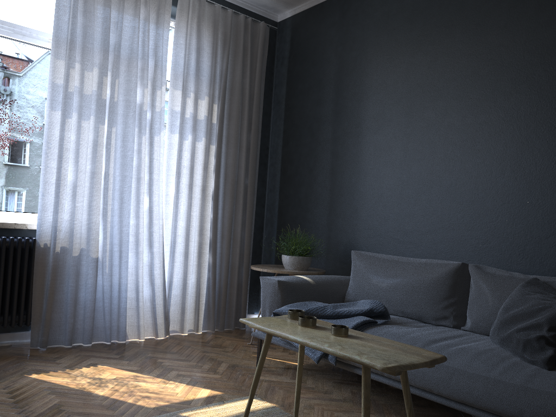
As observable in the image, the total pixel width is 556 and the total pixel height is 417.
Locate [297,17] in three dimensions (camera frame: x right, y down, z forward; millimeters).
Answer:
(181, -1872, 4527)

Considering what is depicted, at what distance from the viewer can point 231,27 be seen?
4144mm

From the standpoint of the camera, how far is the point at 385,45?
12.1 ft

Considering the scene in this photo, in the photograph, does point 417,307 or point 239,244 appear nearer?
point 417,307

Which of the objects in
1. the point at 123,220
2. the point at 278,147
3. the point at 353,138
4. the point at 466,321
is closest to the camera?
the point at 466,321

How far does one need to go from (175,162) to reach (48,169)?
96cm

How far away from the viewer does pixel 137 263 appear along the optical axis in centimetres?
363

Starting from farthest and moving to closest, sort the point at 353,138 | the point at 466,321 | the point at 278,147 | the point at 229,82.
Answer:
the point at 278,147
the point at 229,82
the point at 353,138
the point at 466,321

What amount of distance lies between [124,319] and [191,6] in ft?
8.30

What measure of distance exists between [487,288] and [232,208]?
89.3 inches

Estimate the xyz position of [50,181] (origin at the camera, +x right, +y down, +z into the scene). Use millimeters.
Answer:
(-1553, -236, 3283)

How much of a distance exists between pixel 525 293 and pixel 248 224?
2515mm

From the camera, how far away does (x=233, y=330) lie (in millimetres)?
4193

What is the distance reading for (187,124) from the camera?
3898mm

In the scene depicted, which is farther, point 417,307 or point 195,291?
point 195,291

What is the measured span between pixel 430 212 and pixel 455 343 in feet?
3.79

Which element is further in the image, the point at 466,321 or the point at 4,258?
the point at 4,258

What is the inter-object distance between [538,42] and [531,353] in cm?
183

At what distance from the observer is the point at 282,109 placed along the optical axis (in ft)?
15.1

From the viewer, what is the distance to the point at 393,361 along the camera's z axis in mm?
1436

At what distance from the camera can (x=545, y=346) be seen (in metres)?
2.00

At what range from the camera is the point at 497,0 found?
3.02m

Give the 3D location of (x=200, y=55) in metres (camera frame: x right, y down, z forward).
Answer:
(-0.64, -1.32, 3.97)
